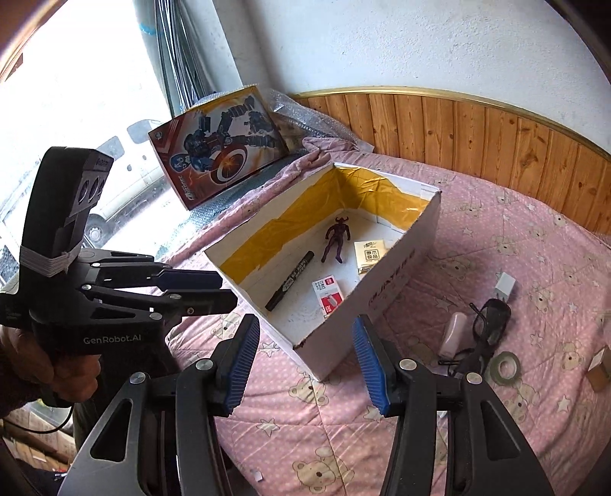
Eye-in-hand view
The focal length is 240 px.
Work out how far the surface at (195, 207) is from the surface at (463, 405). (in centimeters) 82.8 cm
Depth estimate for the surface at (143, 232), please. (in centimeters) 76.4 cm
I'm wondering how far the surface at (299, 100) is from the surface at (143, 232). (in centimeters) 80.7 cm
